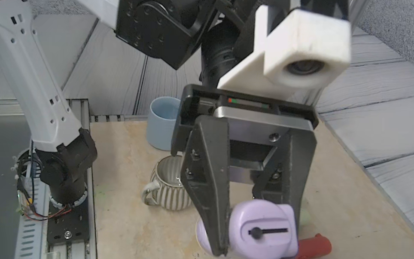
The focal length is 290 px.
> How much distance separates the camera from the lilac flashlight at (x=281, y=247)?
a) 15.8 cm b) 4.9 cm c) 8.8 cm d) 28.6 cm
a
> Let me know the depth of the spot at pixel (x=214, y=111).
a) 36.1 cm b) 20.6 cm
b
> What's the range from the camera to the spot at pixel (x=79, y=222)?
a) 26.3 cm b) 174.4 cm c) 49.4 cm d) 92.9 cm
c
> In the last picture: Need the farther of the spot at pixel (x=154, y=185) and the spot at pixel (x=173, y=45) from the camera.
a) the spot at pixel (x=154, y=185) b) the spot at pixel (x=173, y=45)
a
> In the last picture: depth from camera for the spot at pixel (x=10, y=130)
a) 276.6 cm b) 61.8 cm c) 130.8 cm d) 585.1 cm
b
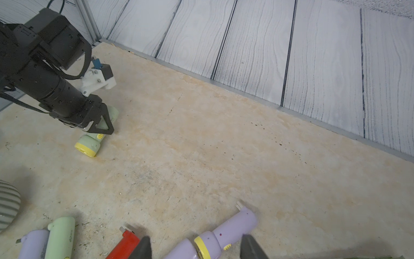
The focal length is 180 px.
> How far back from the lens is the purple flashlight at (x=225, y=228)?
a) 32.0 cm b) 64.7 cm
a
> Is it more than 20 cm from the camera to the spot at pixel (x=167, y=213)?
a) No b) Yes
b
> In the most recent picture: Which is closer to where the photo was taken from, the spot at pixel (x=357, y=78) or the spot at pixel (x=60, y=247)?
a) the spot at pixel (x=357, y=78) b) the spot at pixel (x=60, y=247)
b
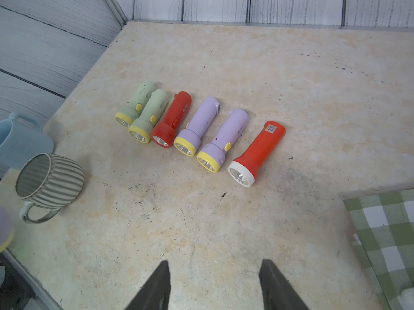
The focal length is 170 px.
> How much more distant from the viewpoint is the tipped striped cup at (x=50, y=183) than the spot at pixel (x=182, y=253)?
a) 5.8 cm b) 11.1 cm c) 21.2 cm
a
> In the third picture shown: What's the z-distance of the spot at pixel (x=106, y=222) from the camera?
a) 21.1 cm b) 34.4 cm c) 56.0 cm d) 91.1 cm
b
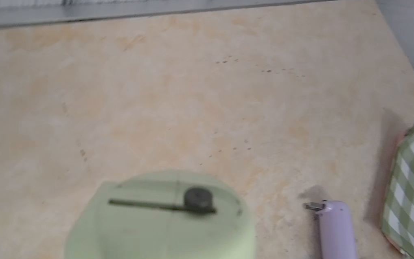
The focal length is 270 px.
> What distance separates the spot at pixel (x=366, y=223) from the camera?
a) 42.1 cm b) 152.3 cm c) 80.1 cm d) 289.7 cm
a
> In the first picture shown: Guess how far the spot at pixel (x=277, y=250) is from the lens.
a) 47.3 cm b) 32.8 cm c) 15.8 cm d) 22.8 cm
c
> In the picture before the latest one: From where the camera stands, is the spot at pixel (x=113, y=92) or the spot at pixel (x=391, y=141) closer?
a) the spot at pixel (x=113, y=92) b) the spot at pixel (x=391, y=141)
b
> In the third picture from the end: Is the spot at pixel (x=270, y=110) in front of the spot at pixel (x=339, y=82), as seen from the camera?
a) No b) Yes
a
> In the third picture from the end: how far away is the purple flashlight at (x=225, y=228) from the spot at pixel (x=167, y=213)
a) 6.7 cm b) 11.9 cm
b
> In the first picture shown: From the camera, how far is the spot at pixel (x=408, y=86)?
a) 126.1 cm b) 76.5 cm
b
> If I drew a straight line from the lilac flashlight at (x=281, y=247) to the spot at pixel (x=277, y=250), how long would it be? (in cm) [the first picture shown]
0.3 cm.
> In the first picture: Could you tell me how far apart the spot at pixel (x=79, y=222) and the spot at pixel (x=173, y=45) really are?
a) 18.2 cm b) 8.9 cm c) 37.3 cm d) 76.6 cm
c
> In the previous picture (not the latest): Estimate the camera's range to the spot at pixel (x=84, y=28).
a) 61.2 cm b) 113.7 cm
a
